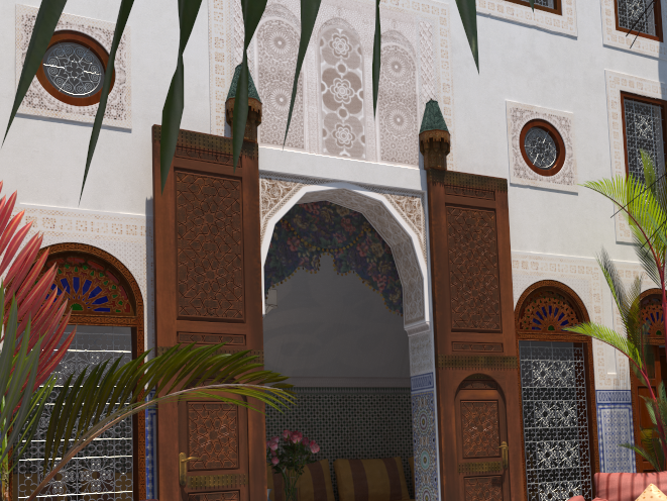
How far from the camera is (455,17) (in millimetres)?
5826

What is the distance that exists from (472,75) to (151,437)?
10.0 ft

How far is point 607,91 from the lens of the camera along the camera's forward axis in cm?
627

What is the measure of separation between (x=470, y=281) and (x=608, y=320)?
1.17 metres

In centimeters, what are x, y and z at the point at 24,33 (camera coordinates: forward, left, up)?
(462, 149, 104)

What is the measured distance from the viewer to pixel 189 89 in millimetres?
4934

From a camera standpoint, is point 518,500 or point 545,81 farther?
point 545,81

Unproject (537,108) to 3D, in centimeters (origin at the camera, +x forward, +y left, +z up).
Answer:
(596, -136, 94)

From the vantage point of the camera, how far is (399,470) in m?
7.26

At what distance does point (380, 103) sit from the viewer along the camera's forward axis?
543 centimetres

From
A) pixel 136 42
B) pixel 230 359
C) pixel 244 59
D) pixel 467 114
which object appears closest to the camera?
pixel 244 59

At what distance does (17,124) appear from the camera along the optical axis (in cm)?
451

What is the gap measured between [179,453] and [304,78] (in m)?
2.24

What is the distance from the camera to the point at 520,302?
18.3 ft

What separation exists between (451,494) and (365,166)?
6.49 ft

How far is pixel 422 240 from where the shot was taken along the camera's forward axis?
210 inches

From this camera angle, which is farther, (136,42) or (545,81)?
(545,81)

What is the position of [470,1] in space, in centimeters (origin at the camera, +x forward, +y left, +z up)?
(161, -24, 43)

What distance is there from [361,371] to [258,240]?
3.00 m

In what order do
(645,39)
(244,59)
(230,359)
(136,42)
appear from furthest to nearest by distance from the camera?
(645,39)
(136,42)
(230,359)
(244,59)

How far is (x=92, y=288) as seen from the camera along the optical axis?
14.7 feet

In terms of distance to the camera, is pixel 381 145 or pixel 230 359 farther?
pixel 381 145

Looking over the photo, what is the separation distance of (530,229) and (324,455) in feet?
8.96
